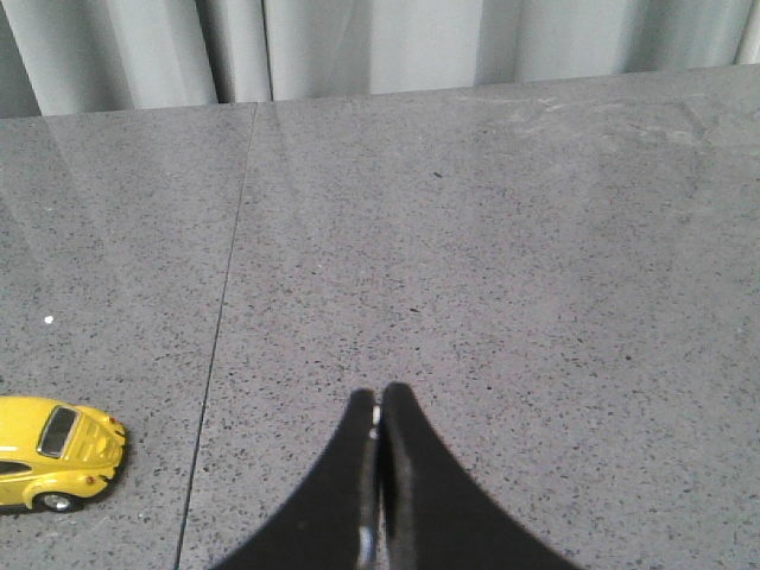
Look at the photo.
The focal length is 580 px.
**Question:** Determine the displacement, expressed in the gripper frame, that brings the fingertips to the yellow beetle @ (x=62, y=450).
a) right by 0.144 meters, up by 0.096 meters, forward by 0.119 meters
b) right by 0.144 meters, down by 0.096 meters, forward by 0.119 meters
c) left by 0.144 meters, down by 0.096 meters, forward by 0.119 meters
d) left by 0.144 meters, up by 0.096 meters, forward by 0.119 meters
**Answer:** c) left by 0.144 meters, down by 0.096 meters, forward by 0.119 meters

